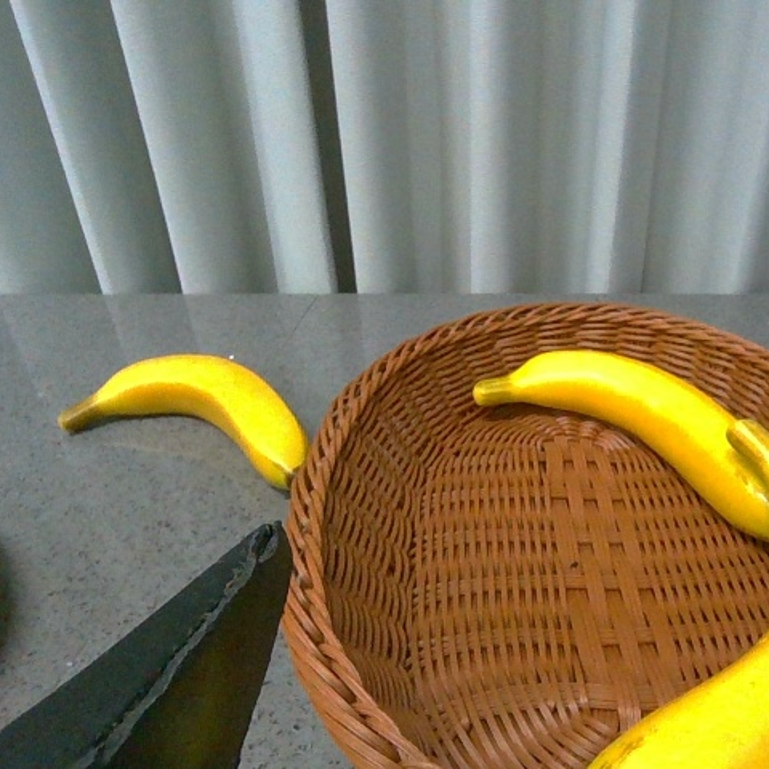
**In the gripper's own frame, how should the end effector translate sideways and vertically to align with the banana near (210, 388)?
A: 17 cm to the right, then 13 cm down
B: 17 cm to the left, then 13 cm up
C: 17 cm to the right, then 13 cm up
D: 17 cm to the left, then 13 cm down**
D

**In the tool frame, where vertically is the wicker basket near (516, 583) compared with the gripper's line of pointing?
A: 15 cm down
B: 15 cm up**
A

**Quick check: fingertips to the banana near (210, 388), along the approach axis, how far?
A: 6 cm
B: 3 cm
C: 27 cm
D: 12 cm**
C

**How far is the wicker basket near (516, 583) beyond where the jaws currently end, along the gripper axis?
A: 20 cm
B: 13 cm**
B

